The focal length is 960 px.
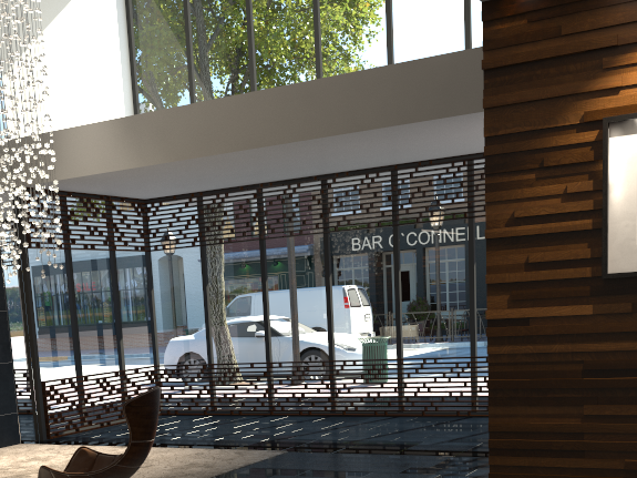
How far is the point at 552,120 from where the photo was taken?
17.0 feet

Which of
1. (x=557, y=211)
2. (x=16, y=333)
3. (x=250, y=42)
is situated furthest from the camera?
(x=250, y=42)

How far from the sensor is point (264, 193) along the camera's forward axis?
471 inches

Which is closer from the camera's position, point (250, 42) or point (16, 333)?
point (16, 333)

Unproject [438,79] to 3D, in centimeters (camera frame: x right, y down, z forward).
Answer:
(97, -126, 860)

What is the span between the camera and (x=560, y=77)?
5.18 m

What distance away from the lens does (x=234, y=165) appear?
34.0 feet

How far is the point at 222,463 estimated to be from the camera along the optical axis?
825 centimetres

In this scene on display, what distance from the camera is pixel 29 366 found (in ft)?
34.7

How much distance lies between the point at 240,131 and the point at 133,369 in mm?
4031

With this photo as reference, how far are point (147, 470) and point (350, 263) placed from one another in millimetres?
4234

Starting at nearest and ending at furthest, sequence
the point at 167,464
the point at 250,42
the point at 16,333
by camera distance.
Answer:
1. the point at 167,464
2. the point at 16,333
3. the point at 250,42

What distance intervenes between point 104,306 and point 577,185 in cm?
791

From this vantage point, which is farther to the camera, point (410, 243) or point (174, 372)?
point (174, 372)

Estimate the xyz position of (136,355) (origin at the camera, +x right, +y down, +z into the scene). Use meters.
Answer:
(-2.35, 1.47, 12.35)

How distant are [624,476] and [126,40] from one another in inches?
380

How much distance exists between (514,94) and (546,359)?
1.35m

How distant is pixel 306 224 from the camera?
11.6 m

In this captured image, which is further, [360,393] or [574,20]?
[360,393]

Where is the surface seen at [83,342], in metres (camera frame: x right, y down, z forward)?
(-2.83, 1.20, 11.45)

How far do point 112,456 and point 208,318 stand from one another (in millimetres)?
6416

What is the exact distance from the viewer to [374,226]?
1125cm

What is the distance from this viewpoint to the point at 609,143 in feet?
16.5
